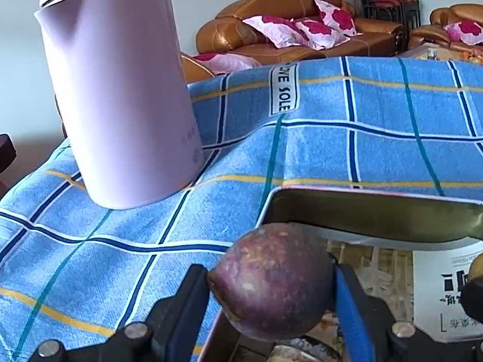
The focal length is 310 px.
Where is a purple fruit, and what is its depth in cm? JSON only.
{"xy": [274, 282], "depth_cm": 10.1}
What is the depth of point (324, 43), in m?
2.180
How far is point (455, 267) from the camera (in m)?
0.175
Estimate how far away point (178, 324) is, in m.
0.080
